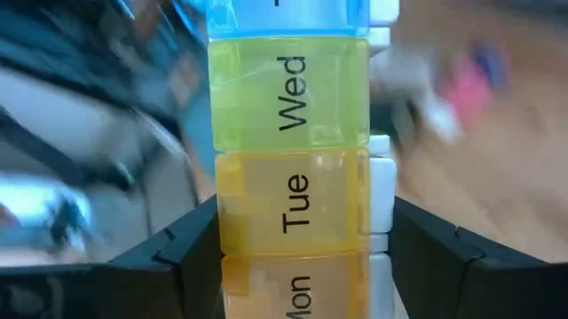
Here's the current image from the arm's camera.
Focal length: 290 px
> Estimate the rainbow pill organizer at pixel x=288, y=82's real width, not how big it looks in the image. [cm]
3.0
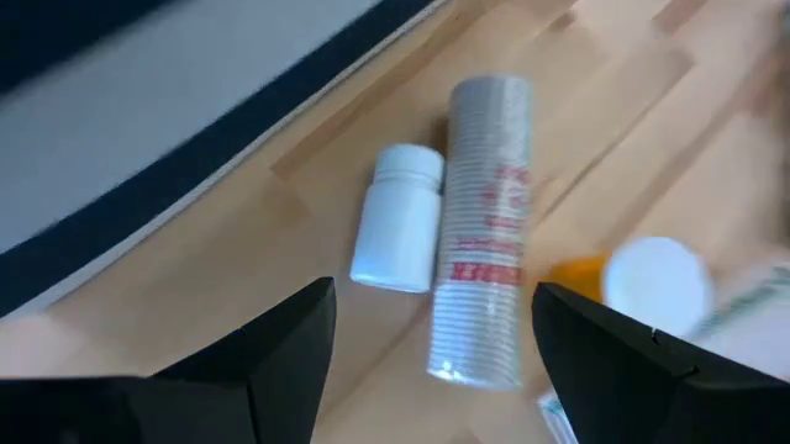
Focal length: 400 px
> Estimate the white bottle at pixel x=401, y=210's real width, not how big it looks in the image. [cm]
4.1
